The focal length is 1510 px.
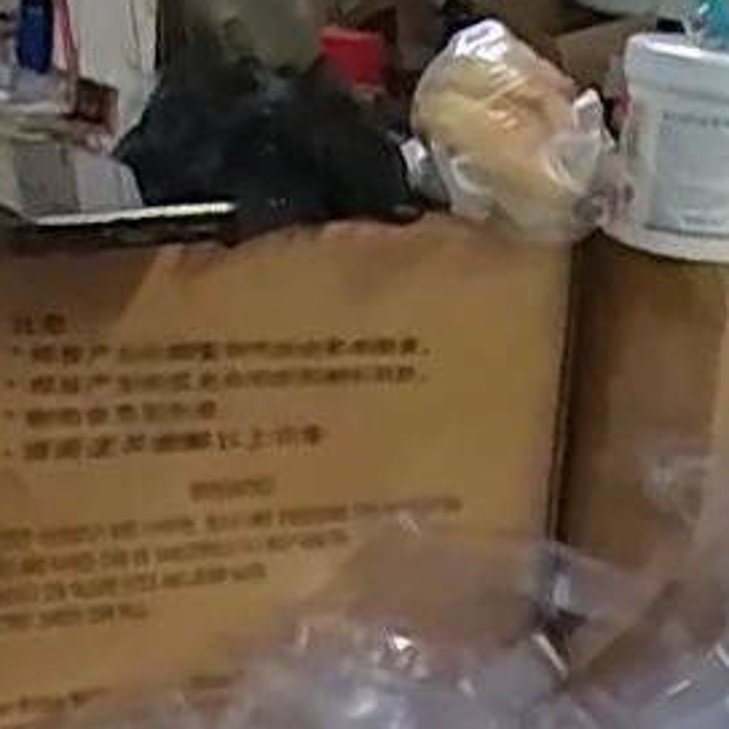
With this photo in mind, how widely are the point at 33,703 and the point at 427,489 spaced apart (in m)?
0.17

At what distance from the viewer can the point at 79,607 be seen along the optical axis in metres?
0.59

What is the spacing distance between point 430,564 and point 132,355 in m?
0.15

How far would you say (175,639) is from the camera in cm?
60.1

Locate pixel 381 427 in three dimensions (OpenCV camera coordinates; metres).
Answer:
(0.007, 0.025, 0.609)

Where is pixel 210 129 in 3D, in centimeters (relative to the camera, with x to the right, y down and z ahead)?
(-5.6, -8.6, 56.3)

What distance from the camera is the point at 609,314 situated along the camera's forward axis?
624 millimetres

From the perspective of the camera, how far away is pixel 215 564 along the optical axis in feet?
1.97

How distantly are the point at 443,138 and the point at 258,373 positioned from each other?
11.5 centimetres

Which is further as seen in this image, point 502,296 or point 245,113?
point 502,296

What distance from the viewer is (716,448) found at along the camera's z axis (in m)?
0.58

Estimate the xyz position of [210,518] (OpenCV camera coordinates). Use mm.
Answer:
(-59, 60, 596)

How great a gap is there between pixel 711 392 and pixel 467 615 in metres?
0.13

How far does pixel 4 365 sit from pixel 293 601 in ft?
0.49

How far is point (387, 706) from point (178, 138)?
0.23 m

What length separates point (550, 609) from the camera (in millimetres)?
579

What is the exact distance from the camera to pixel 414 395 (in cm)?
61.1

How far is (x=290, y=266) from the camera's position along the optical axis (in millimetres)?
573

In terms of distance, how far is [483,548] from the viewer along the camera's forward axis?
1.970 ft
